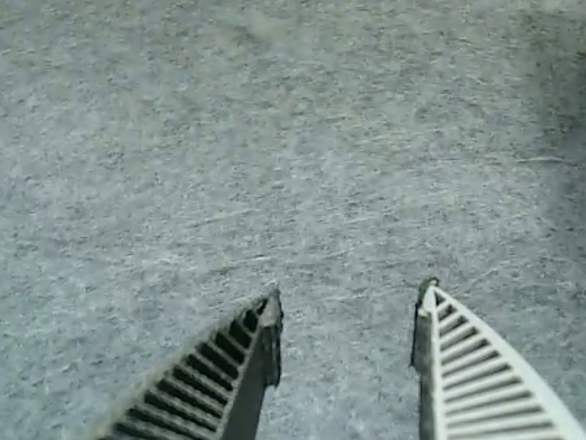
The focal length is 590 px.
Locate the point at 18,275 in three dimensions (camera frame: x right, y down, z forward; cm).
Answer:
(-10.6, 2.1, 23.4)

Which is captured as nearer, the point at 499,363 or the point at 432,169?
the point at 499,363

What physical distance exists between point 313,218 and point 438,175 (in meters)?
0.057

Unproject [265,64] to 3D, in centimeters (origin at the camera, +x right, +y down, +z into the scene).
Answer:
(-1.4, -8.0, 30.2)

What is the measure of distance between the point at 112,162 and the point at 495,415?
21.9 cm

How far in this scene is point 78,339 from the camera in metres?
0.214

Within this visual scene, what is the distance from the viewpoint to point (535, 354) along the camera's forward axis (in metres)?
0.195

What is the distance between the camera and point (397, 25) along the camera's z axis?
0.313 meters

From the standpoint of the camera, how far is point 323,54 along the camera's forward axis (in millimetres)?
303

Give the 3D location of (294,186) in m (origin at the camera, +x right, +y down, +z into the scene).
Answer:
(0.001, -0.014, 0.249)

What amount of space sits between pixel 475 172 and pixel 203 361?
0.571ft

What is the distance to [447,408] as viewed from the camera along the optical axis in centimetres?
9.1

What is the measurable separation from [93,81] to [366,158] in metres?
0.149

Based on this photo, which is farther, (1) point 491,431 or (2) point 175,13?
(2) point 175,13

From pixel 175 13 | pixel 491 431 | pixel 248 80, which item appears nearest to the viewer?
pixel 491 431

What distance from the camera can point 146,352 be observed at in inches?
8.22

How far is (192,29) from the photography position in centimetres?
32.5

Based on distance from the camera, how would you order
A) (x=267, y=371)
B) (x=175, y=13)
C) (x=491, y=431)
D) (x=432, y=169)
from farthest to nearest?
(x=175, y=13)
(x=432, y=169)
(x=267, y=371)
(x=491, y=431)

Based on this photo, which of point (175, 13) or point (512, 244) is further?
point (175, 13)

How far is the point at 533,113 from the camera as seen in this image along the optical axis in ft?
0.865

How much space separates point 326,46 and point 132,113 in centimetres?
10.5

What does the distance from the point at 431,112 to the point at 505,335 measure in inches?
4.48

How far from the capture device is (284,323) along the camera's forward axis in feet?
0.690
